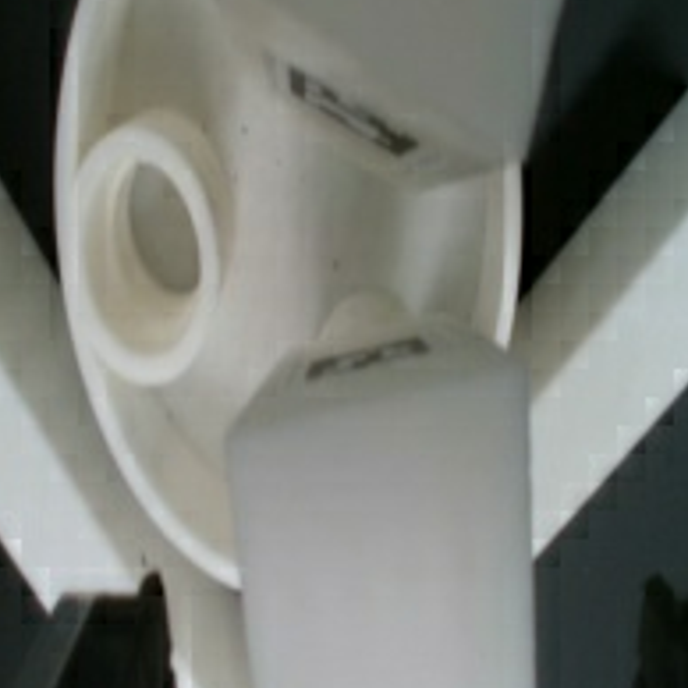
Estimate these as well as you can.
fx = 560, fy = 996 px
the spot at (299, 303) camera range: 15 centimeters
the spot at (30, 136) camera range: 15 centimeters
the spot at (558, 523) camera range: 13 centimeters
the spot at (650, 604) camera range: 8 centimeters
the spot at (175, 179) camera range: 12 centimeters
the spot at (480, 232) camera range: 14 centimeters
the spot at (143, 228) distance from lens: 15 centimeters
the spot at (650, 604) / the spot at (558, 523) distance: 5 centimeters
